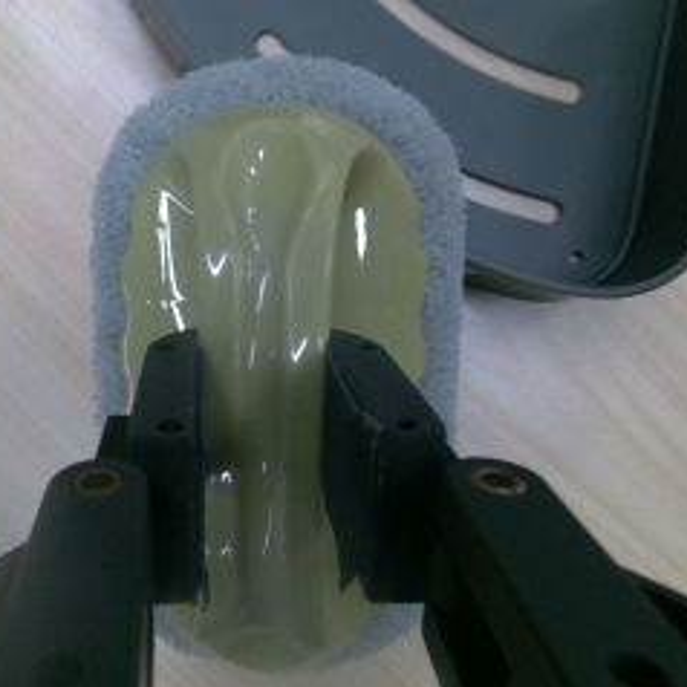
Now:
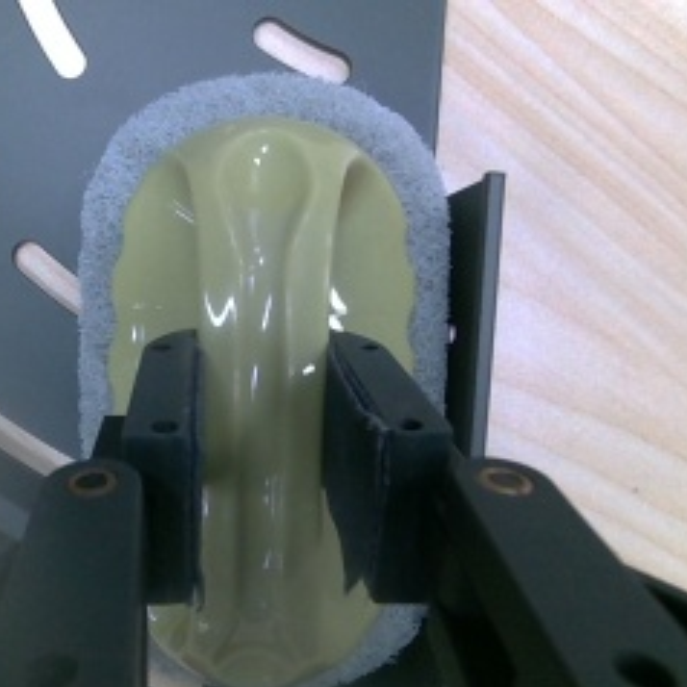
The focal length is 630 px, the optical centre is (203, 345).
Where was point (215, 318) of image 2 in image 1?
moved
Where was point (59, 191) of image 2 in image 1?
out of view
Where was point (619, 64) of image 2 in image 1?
out of view
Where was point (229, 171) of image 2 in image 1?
moved
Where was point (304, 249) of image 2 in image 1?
moved
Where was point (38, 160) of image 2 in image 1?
out of view
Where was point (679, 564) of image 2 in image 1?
out of view
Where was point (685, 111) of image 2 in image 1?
out of view
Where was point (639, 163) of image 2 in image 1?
out of view
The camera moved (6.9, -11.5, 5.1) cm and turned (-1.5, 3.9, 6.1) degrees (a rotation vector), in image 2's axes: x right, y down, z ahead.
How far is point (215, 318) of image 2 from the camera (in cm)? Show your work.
Same point in image 1: it moved, so can't triangulate
Estimated depth ~ 9.7 cm
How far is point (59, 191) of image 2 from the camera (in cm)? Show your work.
Same point in image 1: out of view, so can't triangulate
Estimated depth ~ 15.8 cm
